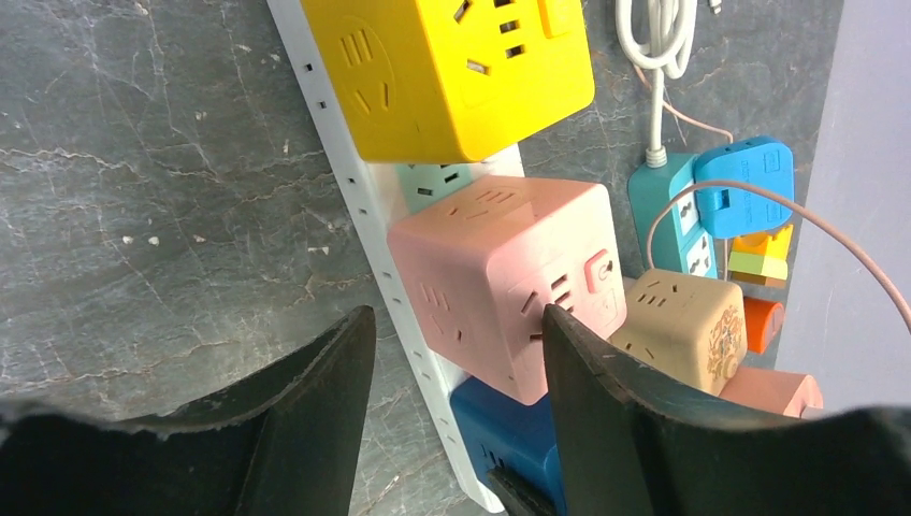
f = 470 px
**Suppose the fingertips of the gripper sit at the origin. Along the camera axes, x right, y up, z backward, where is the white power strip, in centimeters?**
-3.2, 4.7, -2.1

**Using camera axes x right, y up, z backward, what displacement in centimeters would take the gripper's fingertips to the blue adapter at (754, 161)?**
19.1, 8.2, -15.0

